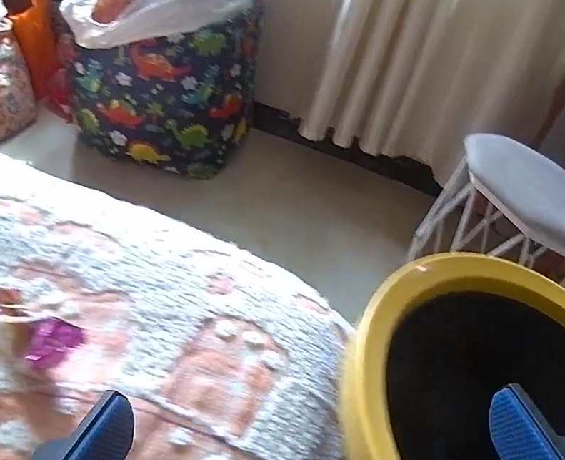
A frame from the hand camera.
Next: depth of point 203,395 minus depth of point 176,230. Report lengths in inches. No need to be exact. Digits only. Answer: -4
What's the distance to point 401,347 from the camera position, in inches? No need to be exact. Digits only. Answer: 11
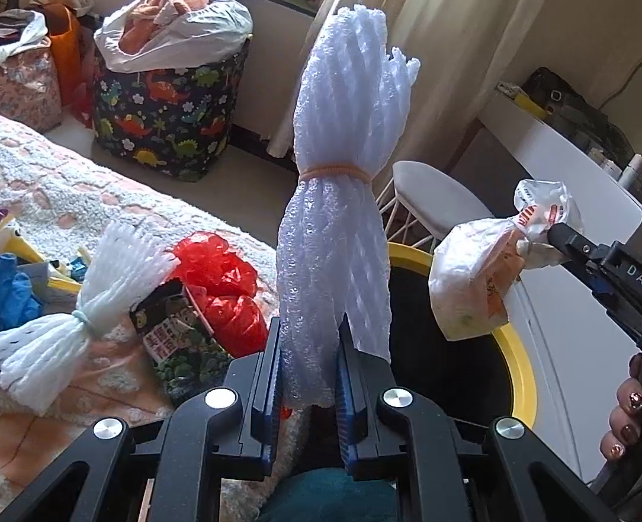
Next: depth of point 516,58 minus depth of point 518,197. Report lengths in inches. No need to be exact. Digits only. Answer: 32
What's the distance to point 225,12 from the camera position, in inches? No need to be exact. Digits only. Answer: 34
